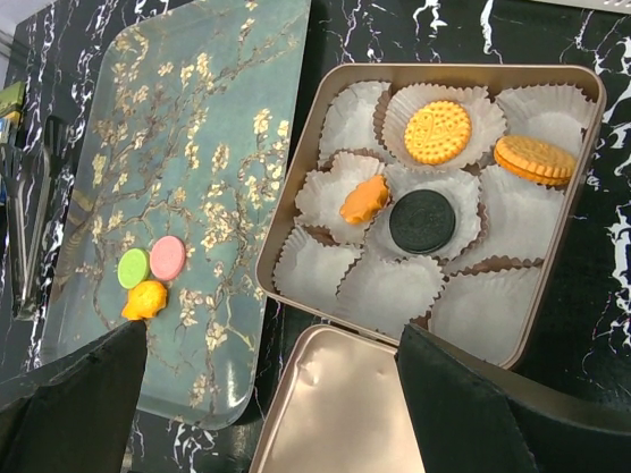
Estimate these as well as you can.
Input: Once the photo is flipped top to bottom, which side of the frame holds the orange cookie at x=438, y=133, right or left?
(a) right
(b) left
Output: a
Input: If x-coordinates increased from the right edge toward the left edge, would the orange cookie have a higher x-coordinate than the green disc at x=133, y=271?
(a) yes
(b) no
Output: b
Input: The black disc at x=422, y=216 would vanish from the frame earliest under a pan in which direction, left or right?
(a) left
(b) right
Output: a
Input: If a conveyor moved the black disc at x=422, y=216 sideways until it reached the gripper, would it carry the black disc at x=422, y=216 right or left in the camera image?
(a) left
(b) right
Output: a
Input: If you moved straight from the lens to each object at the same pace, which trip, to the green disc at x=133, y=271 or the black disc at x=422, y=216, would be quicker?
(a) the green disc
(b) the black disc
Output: b
